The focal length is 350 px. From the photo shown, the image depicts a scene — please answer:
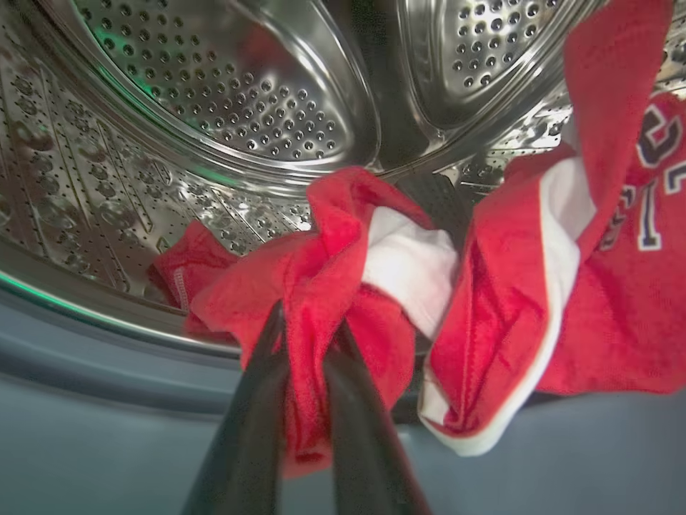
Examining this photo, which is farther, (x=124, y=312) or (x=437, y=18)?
(x=437, y=18)

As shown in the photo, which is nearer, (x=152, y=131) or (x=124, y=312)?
(x=124, y=312)

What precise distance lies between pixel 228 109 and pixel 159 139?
0.077 meters

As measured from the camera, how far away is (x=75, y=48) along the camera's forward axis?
0.982 ft

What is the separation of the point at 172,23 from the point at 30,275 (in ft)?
0.917

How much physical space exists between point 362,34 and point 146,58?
0.675 ft

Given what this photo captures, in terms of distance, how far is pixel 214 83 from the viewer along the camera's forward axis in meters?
0.339

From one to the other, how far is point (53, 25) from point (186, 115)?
0.134 metres

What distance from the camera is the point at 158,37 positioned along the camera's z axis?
1.004 feet

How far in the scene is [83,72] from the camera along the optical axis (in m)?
0.309

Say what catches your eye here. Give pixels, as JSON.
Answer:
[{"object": "clothes", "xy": [670, 272]}]

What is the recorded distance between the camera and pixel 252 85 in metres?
0.347

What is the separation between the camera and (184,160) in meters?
0.356

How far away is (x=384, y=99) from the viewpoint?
1.173ft

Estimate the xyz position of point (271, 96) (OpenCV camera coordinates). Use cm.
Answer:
(-7.3, -16.4, 35.4)

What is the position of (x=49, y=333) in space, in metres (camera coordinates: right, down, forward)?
(-0.114, 0.029, 0.120)

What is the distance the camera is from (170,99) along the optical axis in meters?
0.341
